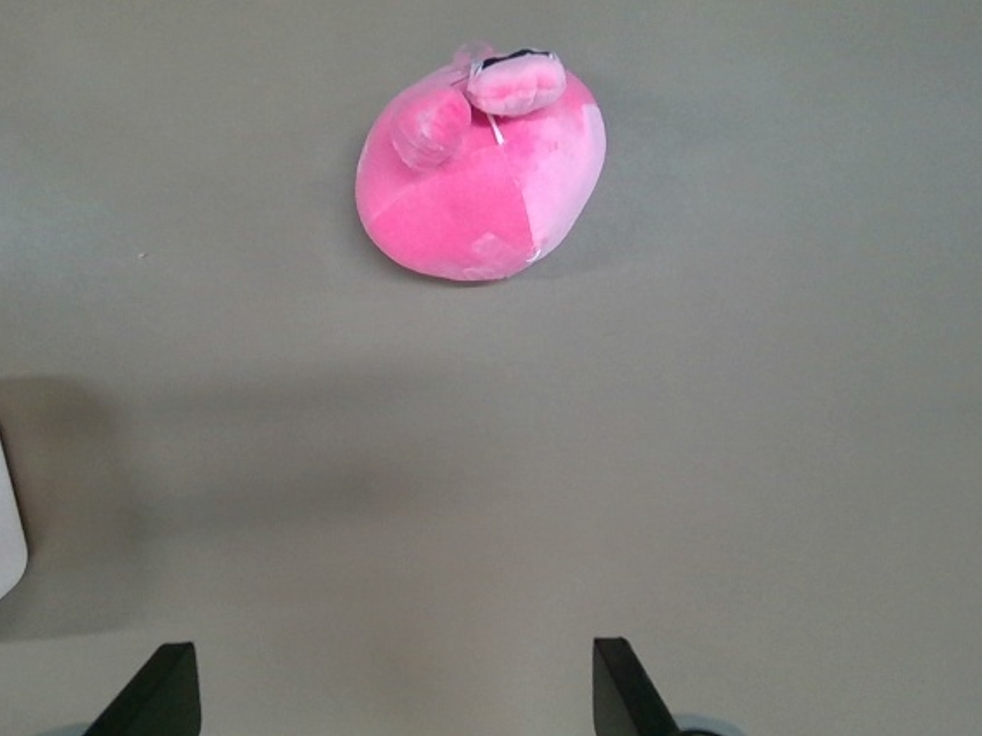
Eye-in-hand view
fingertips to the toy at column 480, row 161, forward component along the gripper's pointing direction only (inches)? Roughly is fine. Roughly 11 in.
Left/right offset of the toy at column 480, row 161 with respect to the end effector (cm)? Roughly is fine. 4 cm to the right.
